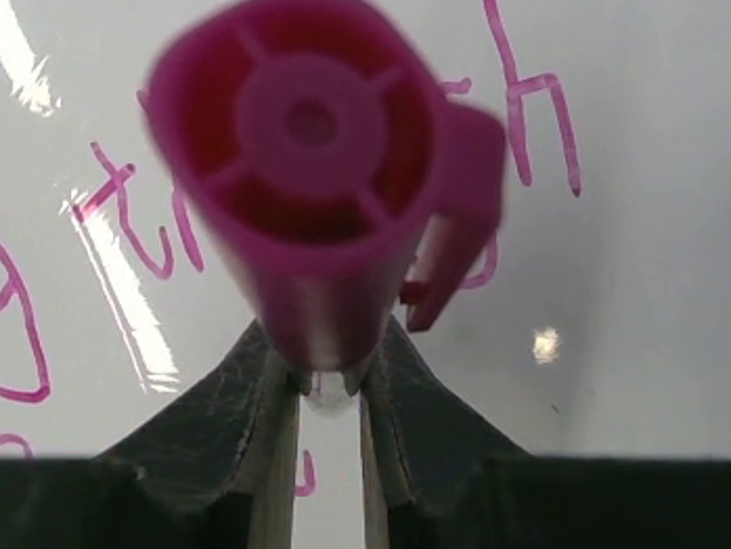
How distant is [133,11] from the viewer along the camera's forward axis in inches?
6.78

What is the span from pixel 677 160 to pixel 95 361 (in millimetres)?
142

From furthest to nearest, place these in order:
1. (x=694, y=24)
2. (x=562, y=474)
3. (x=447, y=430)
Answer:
(x=694, y=24) → (x=447, y=430) → (x=562, y=474)

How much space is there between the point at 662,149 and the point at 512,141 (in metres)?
0.03

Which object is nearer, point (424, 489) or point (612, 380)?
point (424, 489)

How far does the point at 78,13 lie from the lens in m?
0.17

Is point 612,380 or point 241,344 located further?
point 612,380

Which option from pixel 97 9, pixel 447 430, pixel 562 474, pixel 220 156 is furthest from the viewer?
pixel 97 9

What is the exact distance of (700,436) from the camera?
0.18m

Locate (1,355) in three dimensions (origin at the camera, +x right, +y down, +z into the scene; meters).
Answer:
(-0.093, 0.021, 0.208)

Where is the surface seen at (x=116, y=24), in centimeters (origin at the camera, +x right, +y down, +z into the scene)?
(-5.4, -5.4, 17.4)

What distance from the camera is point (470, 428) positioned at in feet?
0.30

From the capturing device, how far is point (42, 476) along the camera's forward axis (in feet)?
0.11

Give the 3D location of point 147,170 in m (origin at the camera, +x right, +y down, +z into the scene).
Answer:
(-0.050, -0.024, 0.184)

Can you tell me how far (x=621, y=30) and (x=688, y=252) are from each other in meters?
0.05

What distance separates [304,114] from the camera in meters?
0.06

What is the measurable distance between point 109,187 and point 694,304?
0.13 m

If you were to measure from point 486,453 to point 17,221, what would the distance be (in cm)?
15.0

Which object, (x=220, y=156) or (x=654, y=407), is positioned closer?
(x=220, y=156)

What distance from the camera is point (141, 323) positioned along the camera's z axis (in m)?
0.20

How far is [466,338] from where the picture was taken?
18.1 centimetres

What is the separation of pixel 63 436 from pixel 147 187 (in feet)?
0.24

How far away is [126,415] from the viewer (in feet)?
0.68
